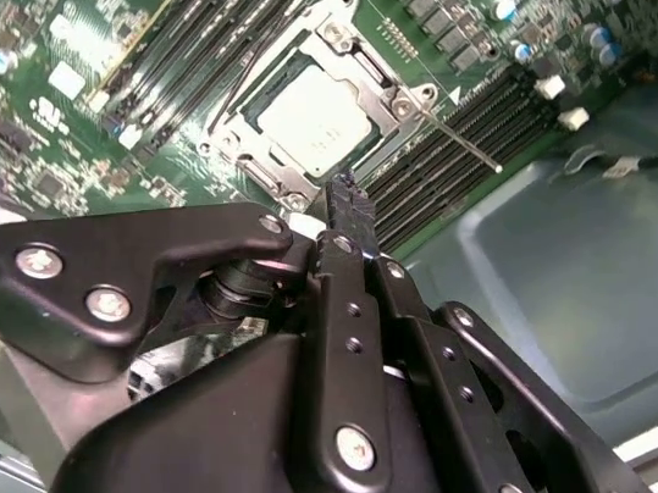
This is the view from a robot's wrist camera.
Operator: How far are the chip at (x=315, y=117) and the thin lever at (x=468, y=148) from each other, in cm? Roughly is fine. Reply in plain English.
Robot: The 3D distance between the chip at (x=315, y=117) and the thin lever at (x=468, y=148) comes to 8 centimeters.
Operator: distance from camera to pixel (x=62, y=56), in cm? Roughly is fine. Reply in plain English.
Robot: The camera depth at pixel (x=62, y=56) is 21 centimeters.
Operator: Give me the depth of pixel (x=316, y=123). Measure in cm. Roughly is fine. Reply in plain English.
Robot: Pixel (x=316, y=123) is at a depth of 22 centimeters.
